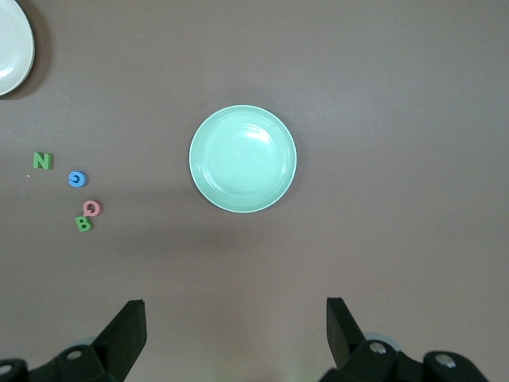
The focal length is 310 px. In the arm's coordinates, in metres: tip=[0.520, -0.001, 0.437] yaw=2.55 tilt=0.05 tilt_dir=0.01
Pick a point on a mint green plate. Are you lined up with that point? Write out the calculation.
Mint green plate: at (242, 154)
Going straight down, the gripper lands at: (258, 190)
Gap right in the image ≈ -0.028 m
Gap up in the image ≈ 0.069 m
Image right, in the arm's axes = (cos(yaw), sin(yaw)) = (cos(2.55), sin(2.55)) = (-0.830, 0.558)
Image up, in the arm's axes = (-sin(yaw), cos(yaw)) = (-0.558, -0.830)
Move = gap right × image right + gap up × image up = -0.028 × (-0.830, 0.558) + 0.069 × (-0.558, -0.830) = (-0.015, -0.073) m
New position = tip + move = (0.520, -0.001) + (-0.015, -0.073) = (0.505, -0.074) m
Distance to move = √((-0.015)² + (-0.073)²) = 0.075 m
Lined up (within 0.02 m)? 0.075 ≥ 0.02, so no
